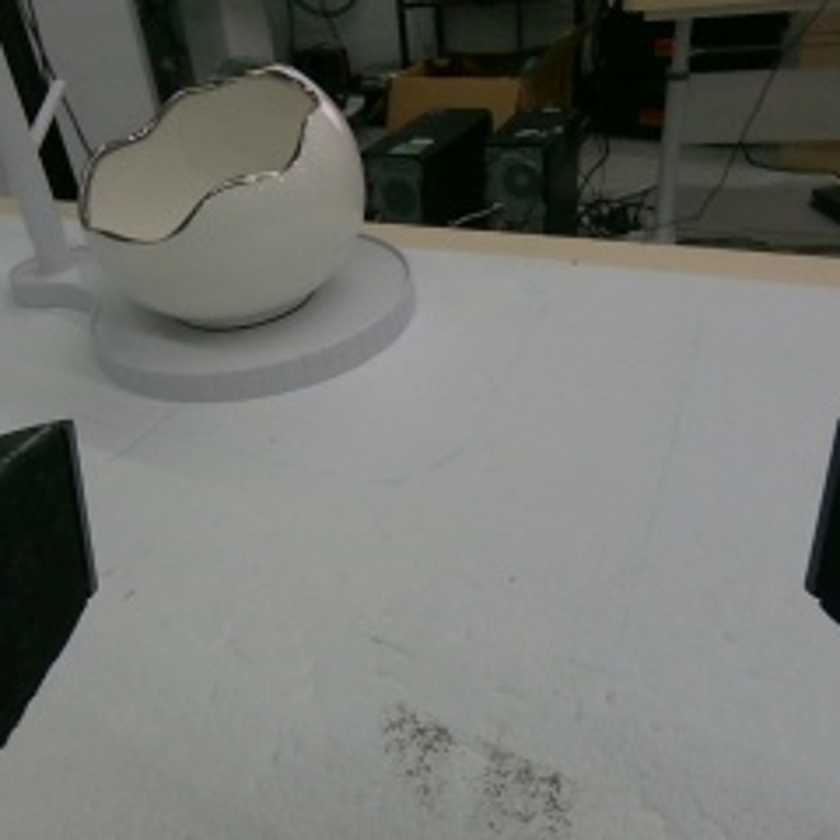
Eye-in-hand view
<question>Do you know how wide the white eggshell-shaped bowl at (222,201) is?</question>
<answer>4.8 in</answer>
